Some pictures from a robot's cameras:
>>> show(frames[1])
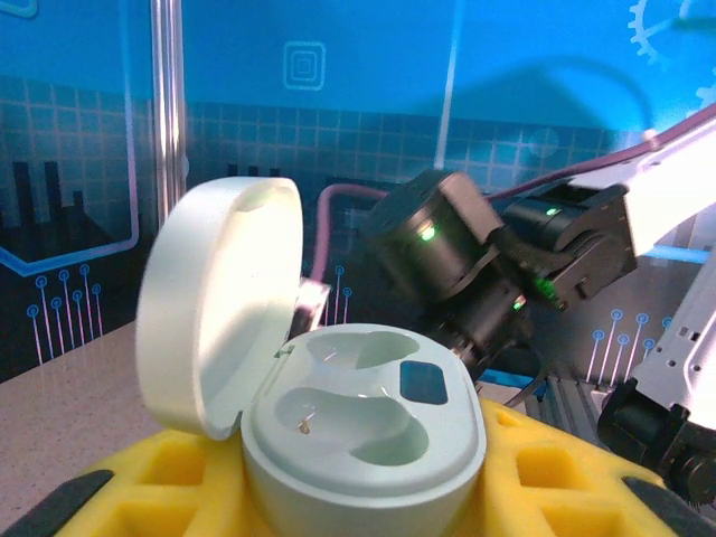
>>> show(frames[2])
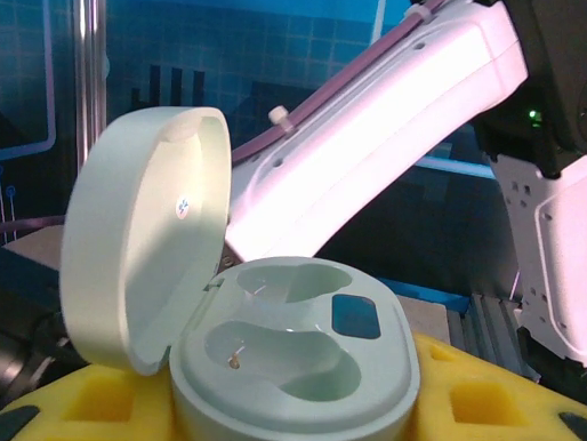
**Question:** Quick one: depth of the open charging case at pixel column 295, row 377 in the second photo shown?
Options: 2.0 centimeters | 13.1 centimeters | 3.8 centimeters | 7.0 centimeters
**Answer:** 7.0 centimeters

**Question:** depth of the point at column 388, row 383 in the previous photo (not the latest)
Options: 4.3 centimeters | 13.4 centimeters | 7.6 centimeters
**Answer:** 7.6 centimeters

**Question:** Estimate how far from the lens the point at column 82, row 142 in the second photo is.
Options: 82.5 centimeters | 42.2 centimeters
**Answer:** 82.5 centimeters

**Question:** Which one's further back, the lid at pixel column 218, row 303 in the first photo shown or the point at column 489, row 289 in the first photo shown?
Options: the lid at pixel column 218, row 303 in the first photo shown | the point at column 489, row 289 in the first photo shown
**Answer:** the point at column 489, row 289 in the first photo shown

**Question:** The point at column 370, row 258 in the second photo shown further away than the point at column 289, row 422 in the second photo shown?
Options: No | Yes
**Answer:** Yes

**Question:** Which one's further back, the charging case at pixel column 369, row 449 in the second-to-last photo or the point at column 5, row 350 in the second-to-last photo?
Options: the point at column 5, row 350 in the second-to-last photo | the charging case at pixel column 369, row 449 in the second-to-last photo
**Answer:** the point at column 5, row 350 in the second-to-last photo

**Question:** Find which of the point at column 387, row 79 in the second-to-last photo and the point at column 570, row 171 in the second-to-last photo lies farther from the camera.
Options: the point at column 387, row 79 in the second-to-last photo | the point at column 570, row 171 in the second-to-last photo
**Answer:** the point at column 387, row 79 in the second-to-last photo

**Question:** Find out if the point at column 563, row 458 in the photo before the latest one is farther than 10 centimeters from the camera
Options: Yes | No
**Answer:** No

